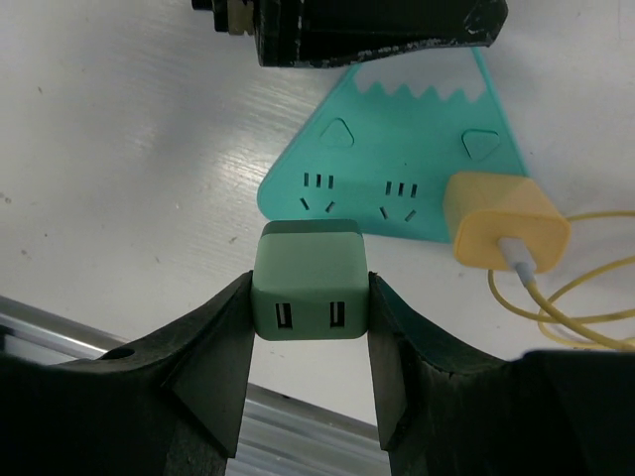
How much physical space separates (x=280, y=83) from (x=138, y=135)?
95 mm

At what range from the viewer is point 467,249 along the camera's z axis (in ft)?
0.514

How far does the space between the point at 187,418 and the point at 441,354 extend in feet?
0.165

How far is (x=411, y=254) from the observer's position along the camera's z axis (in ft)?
0.789

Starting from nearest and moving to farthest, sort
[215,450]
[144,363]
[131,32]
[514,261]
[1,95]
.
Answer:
[144,363] → [215,450] → [514,261] → [131,32] → [1,95]

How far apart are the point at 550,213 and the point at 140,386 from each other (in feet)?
0.489

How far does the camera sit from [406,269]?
0.244 meters

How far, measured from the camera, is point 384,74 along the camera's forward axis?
166mm

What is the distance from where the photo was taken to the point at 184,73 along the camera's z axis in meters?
0.221

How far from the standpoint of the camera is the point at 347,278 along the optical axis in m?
0.132

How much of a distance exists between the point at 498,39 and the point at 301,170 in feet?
0.393

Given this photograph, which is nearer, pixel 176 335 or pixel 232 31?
pixel 176 335

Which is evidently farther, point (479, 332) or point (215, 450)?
point (479, 332)

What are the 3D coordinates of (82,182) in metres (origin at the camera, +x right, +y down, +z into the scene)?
(-0.159, -0.035, 0.253)

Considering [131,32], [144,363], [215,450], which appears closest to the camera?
[144,363]

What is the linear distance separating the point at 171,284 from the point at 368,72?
19.4 cm

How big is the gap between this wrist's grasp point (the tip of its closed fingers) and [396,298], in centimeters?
4.3

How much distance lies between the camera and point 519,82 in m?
0.201

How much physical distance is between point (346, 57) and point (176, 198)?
0.558 ft

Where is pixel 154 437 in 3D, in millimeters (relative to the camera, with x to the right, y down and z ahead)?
(-28, 33, 63)

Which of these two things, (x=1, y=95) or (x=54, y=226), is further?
(x=54, y=226)

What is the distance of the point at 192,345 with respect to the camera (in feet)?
0.266

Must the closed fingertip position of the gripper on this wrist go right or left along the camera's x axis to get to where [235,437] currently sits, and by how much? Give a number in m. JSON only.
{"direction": "left", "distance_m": 0.021}

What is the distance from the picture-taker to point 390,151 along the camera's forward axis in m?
0.183

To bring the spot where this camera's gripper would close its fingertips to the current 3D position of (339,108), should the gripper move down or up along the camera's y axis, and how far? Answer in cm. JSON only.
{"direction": "up", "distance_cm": 7.6}

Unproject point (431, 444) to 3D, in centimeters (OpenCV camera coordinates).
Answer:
(1.8, 3.5, 6.4)

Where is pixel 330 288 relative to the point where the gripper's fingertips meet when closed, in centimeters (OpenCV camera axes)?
(0.7, -0.1, -2.0)
